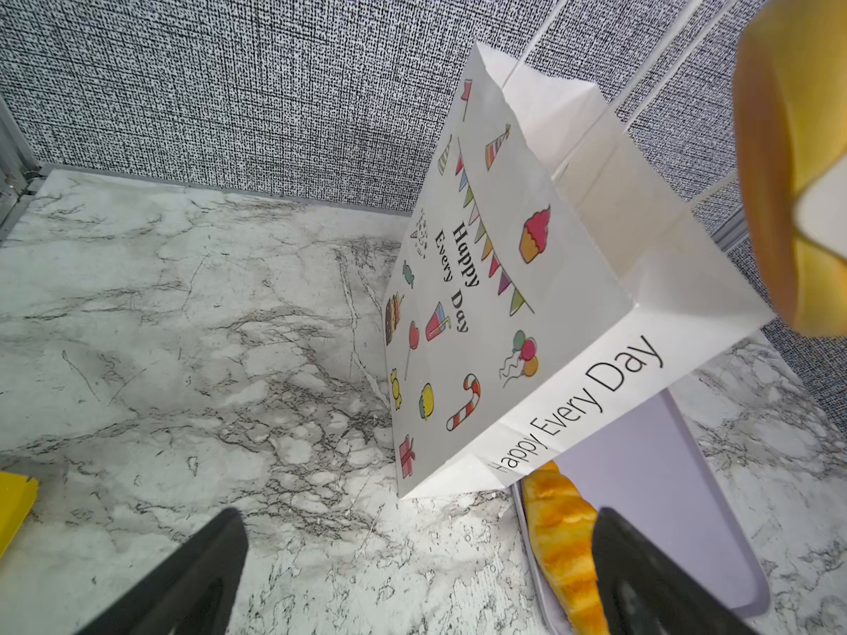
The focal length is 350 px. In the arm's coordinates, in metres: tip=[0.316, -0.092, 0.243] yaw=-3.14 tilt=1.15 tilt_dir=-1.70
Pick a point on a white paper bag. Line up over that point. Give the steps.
White paper bag: pixel (564, 294)
Going straight down, the gripper lands at: (330, 592)
Offset right in the image ~ 0.058 m
Offset up in the image ~ 0.078 m
Image right, in the arm's axes = (cos(yaw), sin(yaw)) = (cos(-3.14), sin(-3.14)) = (-1.000, -0.002)
Image up, in the arm's axes = (-sin(yaw), cos(yaw)) = (0.002, -1.000)
Move = offset right * image right + offset up * image up = 0.058 * (-1.000, -0.002) + 0.078 * (0.002, -1.000) = (-0.058, -0.078) m
Goal = tip + move = (0.316, -0.092) + (-0.058, -0.078) = (0.258, -0.170) m
Length of the move = sqrt((-0.058)**2 + (-0.078)**2) = 0.097 m
Lined up to begin with (within 0.02 m)? 0.097 >= 0.02, so no
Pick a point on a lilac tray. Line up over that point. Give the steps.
Lilac tray: pixel (638, 468)
Going straight down, the gripper lands at: (330, 592)
Offset right in the image ~ 0.334 m
Offset up in the image ~ 0.111 m
Image right, in the arm's axes = (cos(yaw), sin(yaw)) = (cos(-3.14), sin(-3.14)) = (-1.000, -0.002)
Image up, in the arm's axes = (-sin(yaw), cos(yaw)) = (0.002, -1.000)
Move = offset right * image right + offset up * image up = 0.334 * (-1.000, -0.002) + 0.111 * (0.002, -1.000) = (-0.334, -0.112) m
Goal = tip + move = (0.316, -0.092) + (-0.334, -0.112) = (-0.018, -0.204) m
Length of the move = sqrt((-0.334)**2 + (-0.112)**2) = 0.352 m
Lined up to begin with (within 0.02 m)? 0.352 >= 0.02, so no
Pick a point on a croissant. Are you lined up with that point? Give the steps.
Croissant: pixel (560, 514)
Going straight down, the gripper lands at: (330, 592)
Offset right in the image ~ 0.187 m
Offset up in the image ~ 0.051 m
Image right, in the arm's axes = (cos(yaw), sin(yaw)) = (cos(-3.14), sin(-3.14)) = (-1.000, -0.002)
Image up, in the arm's axes = (-sin(yaw), cos(yaw)) = (0.002, -1.000)
Move = offset right * image right + offset up * image up = 0.187 * (-1.000, -0.002) + 0.051 * (0.002, -1.000) = (-0.187, -0.051) m
Goal = tip + move = (0.316, -0.092) + (-0.187, -0.051) = (0.129, -0.143) m
Length of the move = sqrt((-0.187)**2 + (-0.051)**2) = 0.194 m
Lined up (within 0.02 m)? 0.194 >= 0.02, so no
